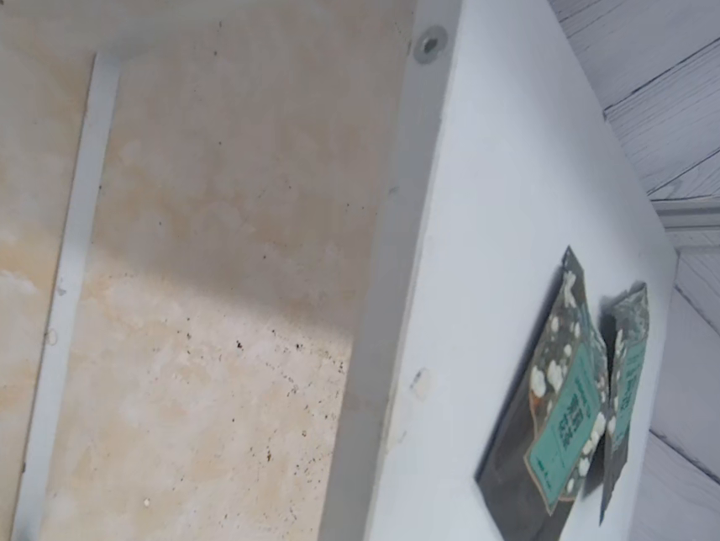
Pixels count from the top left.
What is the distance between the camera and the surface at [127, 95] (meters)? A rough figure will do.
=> Estimated at 0.24 m.
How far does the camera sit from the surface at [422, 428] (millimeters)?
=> Estimated at 136 mm.
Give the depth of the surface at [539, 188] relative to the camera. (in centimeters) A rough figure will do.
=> Roughly 19 cm.
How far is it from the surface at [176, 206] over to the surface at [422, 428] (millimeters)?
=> Approximately 179 mm.
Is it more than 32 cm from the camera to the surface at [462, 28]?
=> No
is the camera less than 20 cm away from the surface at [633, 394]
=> No
